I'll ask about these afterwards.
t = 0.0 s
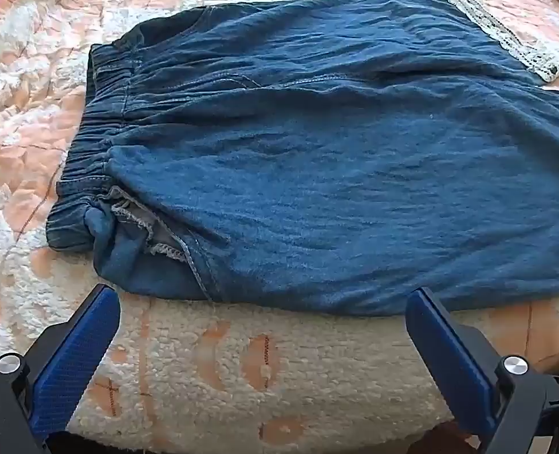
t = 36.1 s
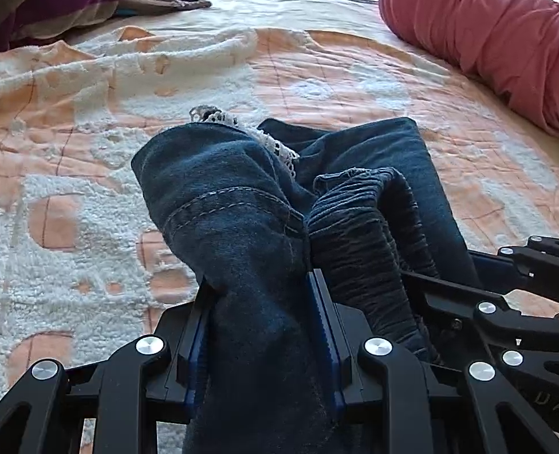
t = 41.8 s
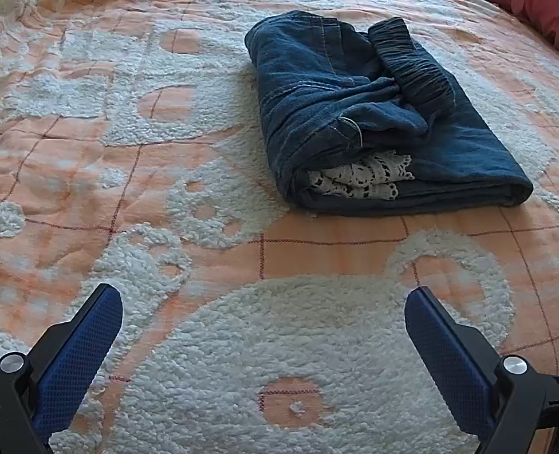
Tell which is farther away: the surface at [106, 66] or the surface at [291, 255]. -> surface at [106, 66]
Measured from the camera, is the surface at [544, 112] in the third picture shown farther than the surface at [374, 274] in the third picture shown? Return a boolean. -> true
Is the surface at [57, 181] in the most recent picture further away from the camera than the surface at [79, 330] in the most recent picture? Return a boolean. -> true
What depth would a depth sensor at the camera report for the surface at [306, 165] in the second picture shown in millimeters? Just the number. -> 189
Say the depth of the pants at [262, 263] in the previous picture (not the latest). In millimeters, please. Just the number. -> 107
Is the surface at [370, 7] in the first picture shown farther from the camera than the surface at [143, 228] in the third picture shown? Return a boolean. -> true
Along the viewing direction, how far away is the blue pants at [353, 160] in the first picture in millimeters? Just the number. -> 220
